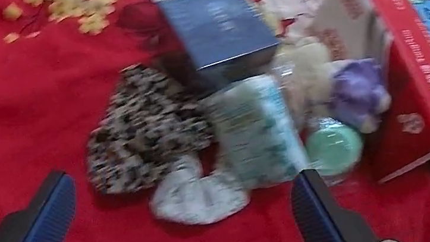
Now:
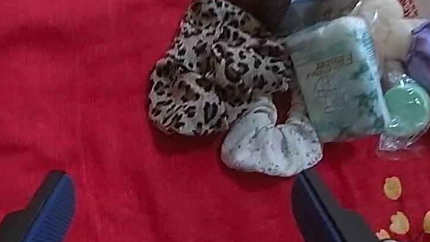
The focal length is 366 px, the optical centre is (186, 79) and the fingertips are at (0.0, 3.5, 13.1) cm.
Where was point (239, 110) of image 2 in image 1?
[161, 169]
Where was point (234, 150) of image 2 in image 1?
[160, 204]
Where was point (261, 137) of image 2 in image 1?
[183, 191]
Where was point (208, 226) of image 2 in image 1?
out of view
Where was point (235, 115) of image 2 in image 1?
[158, 173]
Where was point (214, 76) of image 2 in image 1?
[135, 142]
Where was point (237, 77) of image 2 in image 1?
[153, 143]
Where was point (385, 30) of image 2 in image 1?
[308, 76]
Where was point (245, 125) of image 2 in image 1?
[169, 181]
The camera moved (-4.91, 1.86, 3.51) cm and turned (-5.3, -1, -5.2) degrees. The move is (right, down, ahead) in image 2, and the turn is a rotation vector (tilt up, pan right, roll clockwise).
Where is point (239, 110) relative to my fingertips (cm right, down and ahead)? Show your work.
Same point in image 1: (161, 169)
Lens distortion: small
Corrected for the turn = (161, 169) rotated by (5.3, 1, 5.2) degrees = (161, 131)
Shift in x = 161 − 239 = -78 px
Pixels from centre = 161 − 186 = -25 px
Depth = (focal length × move right − pixels from centre × move ahead) / shift = (366 × (-4.91) − (-25) × 3.51) / (-78) = (-1797.06 − (-87.75)) / (-78) = -1709.31 / (-78) = 21.9 cm
Right of the camera = (x − centre x) × depth / focal length = (239 − 186) × 21.9 / 366 = 3.2 cm
Down from the camera = (y − centre y) × depth / focal length = (110 − 79) × 21.9 / 366 = 1.9 cm
Offset = (right, down, depth) − fingertips = (3.2, 1.9, 21.9) − (0.0, 3.5, 13.1) = (3.2, -1.6, 8.8) cm
Would the fingertips close on that exact spot? no
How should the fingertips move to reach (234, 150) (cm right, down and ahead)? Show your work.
Same point in image 1: (160, 204)
Lens distortion: small
Corrected for the turn = (160, 204) rotated by (5.3, 1, 5.2) degrees = (158, 165)
Shift in x = 158 − 234 = -76 px
Pixels from centre = 158 − 186 = -28 px
Depth = (focal length × move right − pixels from centre × move ahead) / shift = (366 × (-4.91) − (-28) × 3.51) / (-76) = (-1797.06 − (-98.28)) / (-76) = -1698.78 / (-76) = 22.4 cm
Right of the camera = (x − centre x) × depth / focal length = (234 − 186) × 22.4 / 366 = 2.9 cm
Down from the camera = (y − centre y) × depth / focal length = (150 − 79) × 22.4 / 366 = 4.3 cm
Offset = (right, down, depth) − fingertips = (2.9, 4.3, 22.4) − (0.0, 3.5, 13.1) = (2.9, 0.8, 9.3) cm
Would the fingertips close on that exact spot? no
